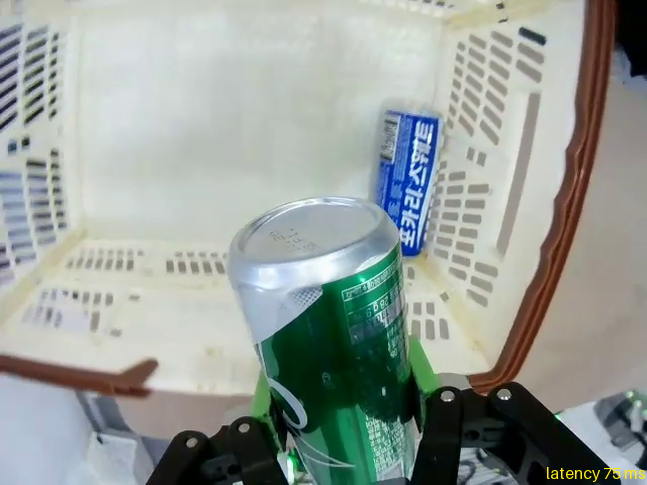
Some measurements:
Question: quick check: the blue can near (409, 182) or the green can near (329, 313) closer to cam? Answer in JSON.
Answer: {"answer": "green can"}

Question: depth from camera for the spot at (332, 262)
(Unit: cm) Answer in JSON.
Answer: {"answer_cm": 9.3}

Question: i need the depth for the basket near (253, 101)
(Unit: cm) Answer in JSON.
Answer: {"answer_cm": 30.3}

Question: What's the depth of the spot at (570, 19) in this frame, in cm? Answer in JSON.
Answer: {"answer_cm": 13.3}

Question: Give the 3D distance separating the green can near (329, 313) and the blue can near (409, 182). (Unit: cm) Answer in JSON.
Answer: {"answer_cm": 23.8}

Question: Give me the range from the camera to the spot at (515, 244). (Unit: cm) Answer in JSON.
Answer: {"answer_cm": 20.1}

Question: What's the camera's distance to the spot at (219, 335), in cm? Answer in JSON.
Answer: {"answer_cm": 23.9}

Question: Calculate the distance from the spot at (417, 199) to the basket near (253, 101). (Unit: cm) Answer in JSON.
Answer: {"answer_cm": 16.9}

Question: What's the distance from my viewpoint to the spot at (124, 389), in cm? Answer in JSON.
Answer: {"answer_cm": 18.3}

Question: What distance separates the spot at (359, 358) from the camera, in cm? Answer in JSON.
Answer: {"answer_cm": 10.3}

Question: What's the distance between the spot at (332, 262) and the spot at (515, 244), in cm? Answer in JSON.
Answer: {"answer_cm": 15.8}

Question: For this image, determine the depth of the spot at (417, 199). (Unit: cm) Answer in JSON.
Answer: {"answer_cm": 31.3}

